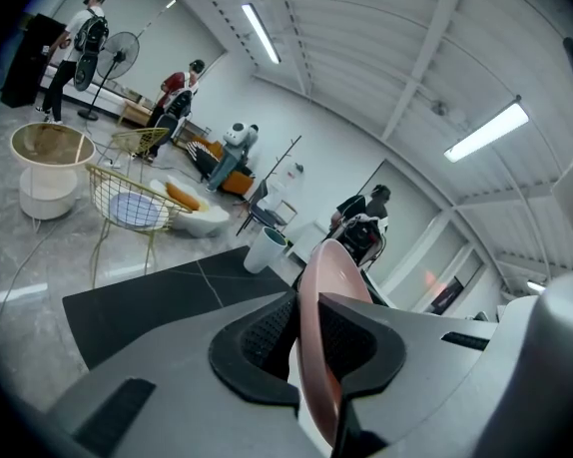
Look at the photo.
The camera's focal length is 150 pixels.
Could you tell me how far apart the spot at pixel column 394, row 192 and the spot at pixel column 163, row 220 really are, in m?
Roughly 3.33 m.
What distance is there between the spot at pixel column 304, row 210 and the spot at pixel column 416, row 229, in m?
Straight line: 2.29 m.
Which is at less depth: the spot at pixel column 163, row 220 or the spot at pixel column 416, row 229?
The spot at pixel column 163, row 220 is closer to the camera.
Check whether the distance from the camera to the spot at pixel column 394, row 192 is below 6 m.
Yes.
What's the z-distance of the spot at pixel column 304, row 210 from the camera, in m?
Close to 2.85 m.
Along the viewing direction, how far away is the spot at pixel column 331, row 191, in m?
Estimated at 2.71 m.
